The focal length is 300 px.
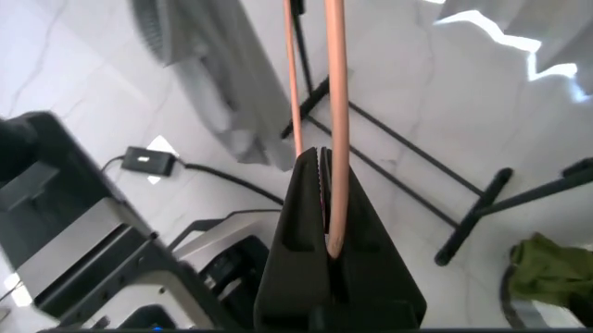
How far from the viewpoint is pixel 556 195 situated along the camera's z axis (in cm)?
98.8

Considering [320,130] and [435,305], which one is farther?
[320,130]

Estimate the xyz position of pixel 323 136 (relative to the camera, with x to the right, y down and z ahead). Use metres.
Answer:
(0.118, -0.125, 1.189)

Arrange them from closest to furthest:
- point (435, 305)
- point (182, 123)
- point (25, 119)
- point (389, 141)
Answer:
point (25, 119) < point (435, 305) < point (389, 141) < point (182, 123)

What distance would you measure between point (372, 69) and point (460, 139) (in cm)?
44.0

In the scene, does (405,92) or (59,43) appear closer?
(405,92)

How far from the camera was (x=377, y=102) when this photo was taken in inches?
47.09

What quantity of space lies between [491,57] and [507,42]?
0.295ft

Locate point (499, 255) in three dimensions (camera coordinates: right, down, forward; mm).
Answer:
(666, 283, 959)

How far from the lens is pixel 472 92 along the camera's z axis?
114.6cm

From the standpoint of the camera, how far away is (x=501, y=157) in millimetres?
1053

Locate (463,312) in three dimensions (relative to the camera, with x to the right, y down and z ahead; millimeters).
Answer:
(531, 451, 929)

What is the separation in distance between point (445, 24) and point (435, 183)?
703 mm

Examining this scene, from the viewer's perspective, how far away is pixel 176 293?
1.244 feet

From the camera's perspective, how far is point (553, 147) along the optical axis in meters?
1.04

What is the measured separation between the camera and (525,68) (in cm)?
113.9

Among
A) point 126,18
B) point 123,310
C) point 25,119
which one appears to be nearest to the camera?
point 123,310

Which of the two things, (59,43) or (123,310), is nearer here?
(123,310)

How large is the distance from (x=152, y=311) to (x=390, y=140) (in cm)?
98.0

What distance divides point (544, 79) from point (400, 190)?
0.70m

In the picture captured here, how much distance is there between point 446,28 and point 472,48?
14.0 cm

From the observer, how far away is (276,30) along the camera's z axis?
1395 millimetres

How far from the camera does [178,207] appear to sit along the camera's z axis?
1197 millimetres
